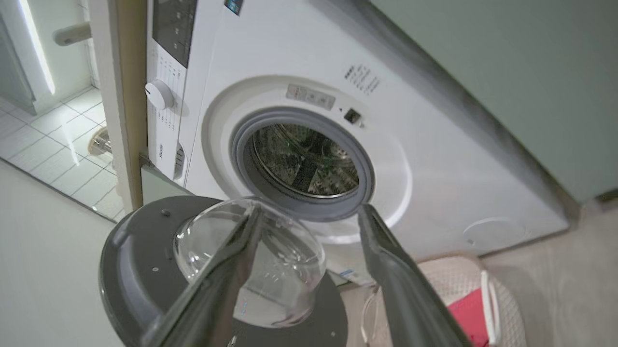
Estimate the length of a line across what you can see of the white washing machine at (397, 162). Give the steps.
Actual span ≈ 81.2 cm
Edges: (149, 24), (532, 238)
Apparent span = √((532 − 149)² + (238 − 24)²) = 439 px
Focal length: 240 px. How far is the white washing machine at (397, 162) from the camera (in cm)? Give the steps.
Depth = focal length × actual span / apparent span = 240 × 81.2 / 439 = 44.4 cm
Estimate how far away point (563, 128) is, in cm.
31.4
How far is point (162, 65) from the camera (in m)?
0.42
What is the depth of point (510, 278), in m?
0.50
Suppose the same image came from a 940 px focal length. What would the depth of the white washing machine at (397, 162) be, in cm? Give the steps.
Depth = focal length × actual span / apparent span = 940 × 81.2 / 439 = 173.9 cm
